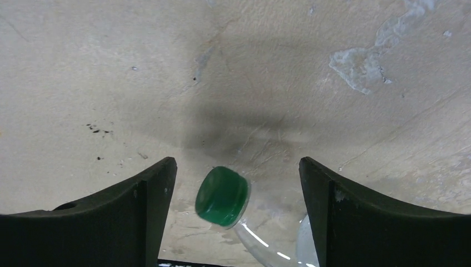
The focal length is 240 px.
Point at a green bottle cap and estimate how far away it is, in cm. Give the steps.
Position in the image: (224, 188)
Edges: (211, 222), (233, 171)
Size in the image = √((233 − 211)² + (222 − 171)²) = 56 px
Actual size ≈ 3.1 cm
Distance = focal length × actual size ÷ size in the image = 240 × 3.1 ÷ 56 = 13.3 cm
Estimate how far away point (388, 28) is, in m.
0.111
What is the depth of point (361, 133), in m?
0.149
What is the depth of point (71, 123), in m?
0.150
